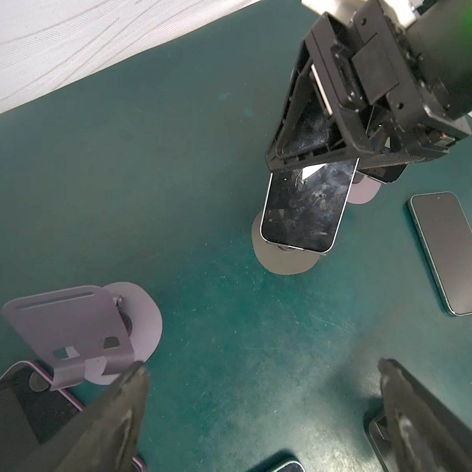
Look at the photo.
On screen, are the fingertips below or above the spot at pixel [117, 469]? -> above
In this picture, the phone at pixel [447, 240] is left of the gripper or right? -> right
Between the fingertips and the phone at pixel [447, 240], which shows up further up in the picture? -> the phone at pixel [447, 240]
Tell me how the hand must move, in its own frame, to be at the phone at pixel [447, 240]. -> right by 23.6 centimetres, then down by 7.8 centimetres, then forward by 23.3 centimetres
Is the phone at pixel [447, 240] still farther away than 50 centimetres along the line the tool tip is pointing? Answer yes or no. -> no
